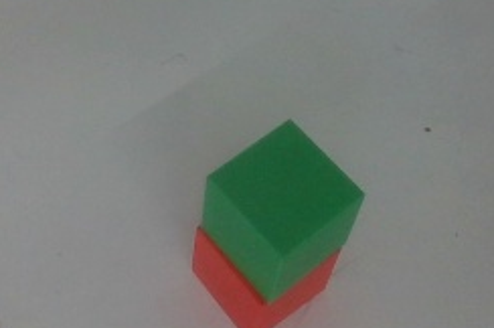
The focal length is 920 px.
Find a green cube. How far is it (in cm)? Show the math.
Position in the image: (284, 199)
Edge pixels: (226, 252), (333, 163)
Apparent span = √((333 − 226)² + (252 − 163)²) = 139 px
Real span ≈ 6.5 cm
Distance = focal length × real span / apparent span = 920 × 6.5 / 139 = 43.0 cm
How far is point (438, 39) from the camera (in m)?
0.604
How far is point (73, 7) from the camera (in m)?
0.607
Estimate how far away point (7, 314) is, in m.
0.477
